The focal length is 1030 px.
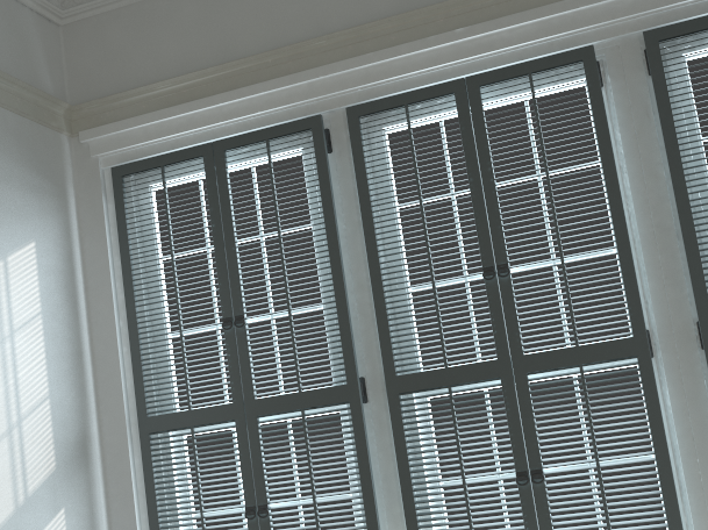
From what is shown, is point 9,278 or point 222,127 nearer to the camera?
point 9,278

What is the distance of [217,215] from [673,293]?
63.1 inches

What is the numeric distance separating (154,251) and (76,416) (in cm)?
68

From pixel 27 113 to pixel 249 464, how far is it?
4.95ft

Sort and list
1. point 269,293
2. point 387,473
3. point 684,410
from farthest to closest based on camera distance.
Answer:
point 269,293, point 387,473, point 684,410

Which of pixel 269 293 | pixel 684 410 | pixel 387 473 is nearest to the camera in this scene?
pixel 684 410

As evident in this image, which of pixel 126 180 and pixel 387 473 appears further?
pixel 126 180

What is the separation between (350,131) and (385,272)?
0.51 metres

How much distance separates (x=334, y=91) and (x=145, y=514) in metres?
1.69

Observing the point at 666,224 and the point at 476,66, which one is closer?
the point at 666,224

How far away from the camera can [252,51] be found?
12.6 feet

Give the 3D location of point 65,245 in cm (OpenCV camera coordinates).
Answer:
(-108, -7, 384)

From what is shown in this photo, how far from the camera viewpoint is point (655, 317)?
328 cm

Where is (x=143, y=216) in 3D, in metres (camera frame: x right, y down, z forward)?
(-0.80, -0.18, 3.94)

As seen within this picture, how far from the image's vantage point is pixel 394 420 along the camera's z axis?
3.44 meters

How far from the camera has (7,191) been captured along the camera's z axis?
3.57 meters

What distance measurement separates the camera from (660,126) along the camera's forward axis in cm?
330

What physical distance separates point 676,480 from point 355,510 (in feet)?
3.40

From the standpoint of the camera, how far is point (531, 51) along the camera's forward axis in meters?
3.50

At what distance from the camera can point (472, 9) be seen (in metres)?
3.57

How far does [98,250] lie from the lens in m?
3.93

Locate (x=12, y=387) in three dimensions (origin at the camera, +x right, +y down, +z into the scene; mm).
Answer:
(-1129, 405, 3373)

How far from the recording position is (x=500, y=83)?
3484 millimetres
